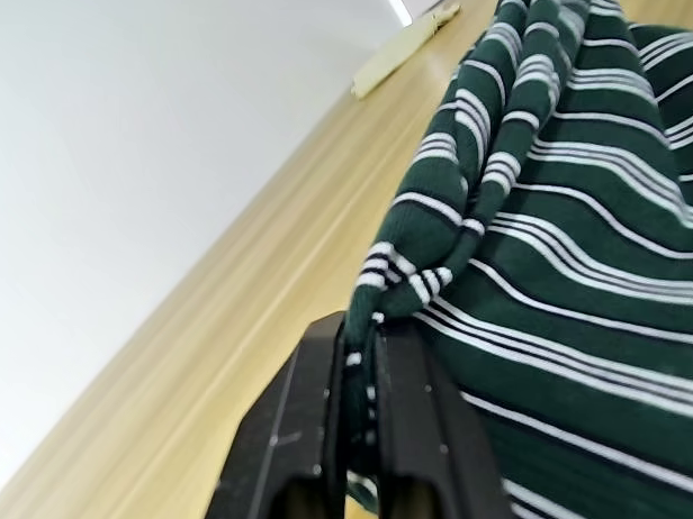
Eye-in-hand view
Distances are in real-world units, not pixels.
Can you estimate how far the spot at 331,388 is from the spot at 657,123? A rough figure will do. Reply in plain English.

The 3D distance between the spot at 657,123 and the spot at 331,388 comes to 13 centimetres.

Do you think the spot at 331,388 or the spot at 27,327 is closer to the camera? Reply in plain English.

Between the spot at 331,388 and the spot at 27,327, the one closer to the camera is the spot at 331,388.

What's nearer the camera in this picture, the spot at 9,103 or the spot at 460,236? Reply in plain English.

For the spot at 9,103 versus the spot at 460,236, closer to the camera is the spot at 460,236.

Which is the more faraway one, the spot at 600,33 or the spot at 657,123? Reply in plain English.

In this photo, of the spot at 600,33 and the spot at 657,123, the more distant one is the spot at 600,33.

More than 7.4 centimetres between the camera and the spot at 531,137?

Yes.

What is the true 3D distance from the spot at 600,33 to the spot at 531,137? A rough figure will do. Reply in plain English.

Between the spot at 600,33 and the spot at 531,137, the distance is 7 centimetres.

